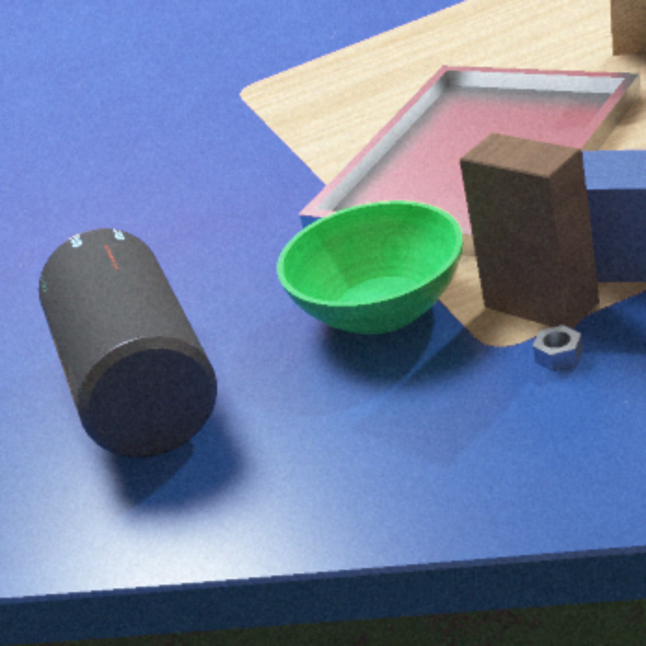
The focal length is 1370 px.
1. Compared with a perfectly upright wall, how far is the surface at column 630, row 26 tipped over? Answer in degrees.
33
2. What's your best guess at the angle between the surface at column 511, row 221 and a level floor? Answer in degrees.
90
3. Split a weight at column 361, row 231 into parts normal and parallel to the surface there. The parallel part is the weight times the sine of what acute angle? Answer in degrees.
64
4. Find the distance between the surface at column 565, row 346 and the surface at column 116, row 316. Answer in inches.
8.1
